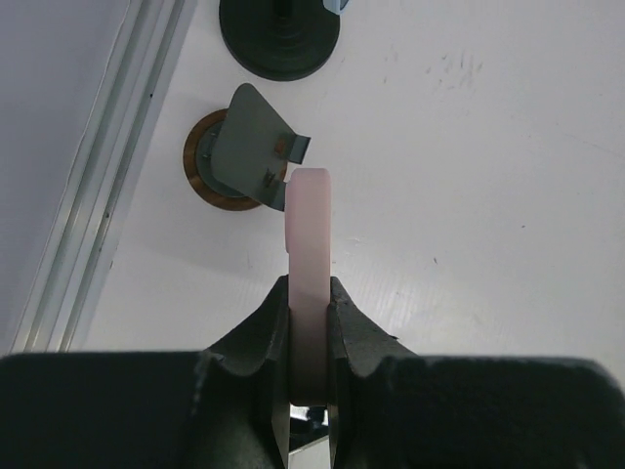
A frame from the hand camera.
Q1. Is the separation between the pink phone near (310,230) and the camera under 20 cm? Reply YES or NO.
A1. YES

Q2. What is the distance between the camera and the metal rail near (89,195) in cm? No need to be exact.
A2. 34

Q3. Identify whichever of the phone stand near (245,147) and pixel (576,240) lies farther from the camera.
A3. pixel (576,240)

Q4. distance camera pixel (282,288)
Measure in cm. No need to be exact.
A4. 13

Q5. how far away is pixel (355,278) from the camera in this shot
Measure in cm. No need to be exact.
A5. 37

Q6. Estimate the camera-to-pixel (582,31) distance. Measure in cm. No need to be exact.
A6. 41

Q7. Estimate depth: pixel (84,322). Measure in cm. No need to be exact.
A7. 33

